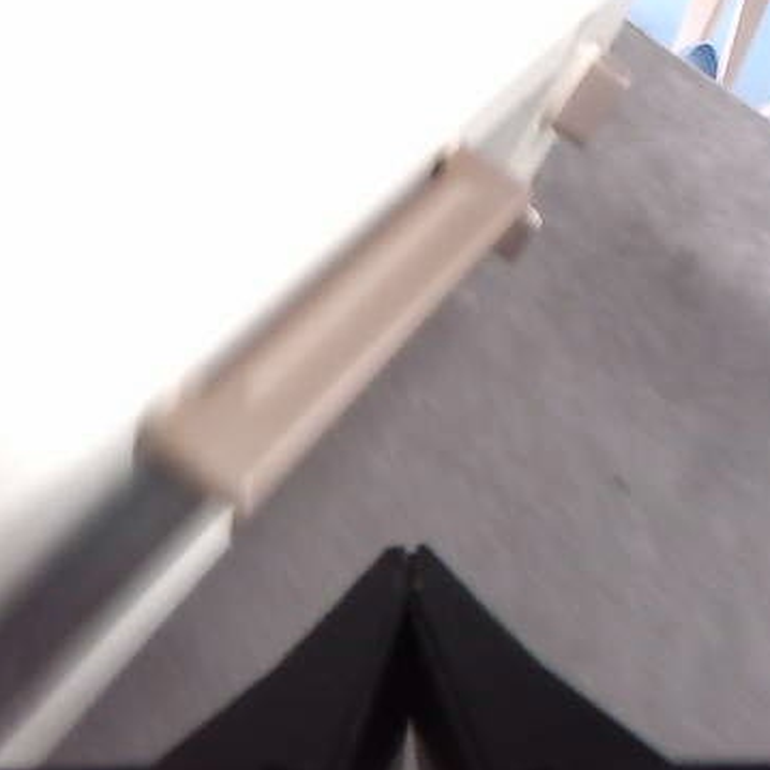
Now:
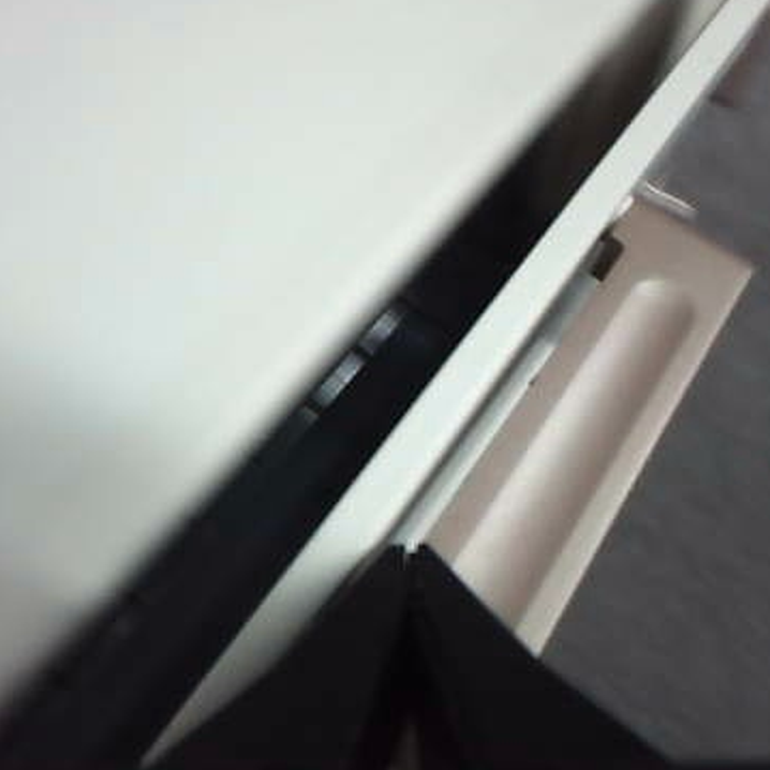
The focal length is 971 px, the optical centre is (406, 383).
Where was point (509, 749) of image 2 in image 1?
on the gripper
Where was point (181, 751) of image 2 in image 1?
on the gripper
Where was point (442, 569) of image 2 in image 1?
on the gripper
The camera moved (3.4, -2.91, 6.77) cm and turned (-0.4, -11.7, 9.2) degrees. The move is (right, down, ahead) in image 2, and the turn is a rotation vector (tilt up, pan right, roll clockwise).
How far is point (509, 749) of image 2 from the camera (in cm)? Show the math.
Same point in image 1: it moves with the camera, so can't triangulate
Depth by eye ≈ 8.0 cm
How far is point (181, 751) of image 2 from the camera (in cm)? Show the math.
Same point in image 1: it moves with the camera, so can't triangulate
Depth by eye ≈ 8.1 cm
